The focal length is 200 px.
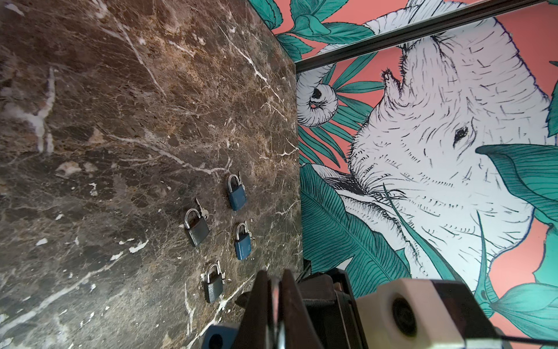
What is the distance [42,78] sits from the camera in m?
0.167

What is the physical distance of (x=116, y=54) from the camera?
21.6cm

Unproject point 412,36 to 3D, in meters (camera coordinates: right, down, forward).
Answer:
(0.441, -0.390, 0.619)

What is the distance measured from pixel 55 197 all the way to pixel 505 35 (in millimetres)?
963

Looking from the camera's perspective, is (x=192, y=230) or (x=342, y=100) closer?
(x=192, y=230)

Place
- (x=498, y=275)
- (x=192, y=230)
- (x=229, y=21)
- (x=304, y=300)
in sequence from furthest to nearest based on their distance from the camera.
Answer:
(x=498, y=275) → (x=229, y=21) → (x=192, y=230) → (x=304, y=300)

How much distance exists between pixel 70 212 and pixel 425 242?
2.618ft

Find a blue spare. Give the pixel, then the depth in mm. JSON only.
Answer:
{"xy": [237, 196], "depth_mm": 370}

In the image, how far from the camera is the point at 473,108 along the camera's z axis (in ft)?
1.823

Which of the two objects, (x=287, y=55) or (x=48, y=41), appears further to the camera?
(x=287, y=55)

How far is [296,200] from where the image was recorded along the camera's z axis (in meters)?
0.673

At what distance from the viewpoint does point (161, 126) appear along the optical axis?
0.852ft

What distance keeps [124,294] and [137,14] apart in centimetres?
30.4

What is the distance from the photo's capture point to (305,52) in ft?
2.390

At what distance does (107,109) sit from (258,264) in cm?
38.5

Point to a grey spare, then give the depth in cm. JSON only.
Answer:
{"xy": [196, 231], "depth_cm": 28.7}

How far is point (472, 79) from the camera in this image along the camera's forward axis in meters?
0.559

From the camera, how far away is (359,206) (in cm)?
69.2

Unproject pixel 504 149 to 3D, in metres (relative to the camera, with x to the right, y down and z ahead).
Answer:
(0.620, -0.046, 0.524)
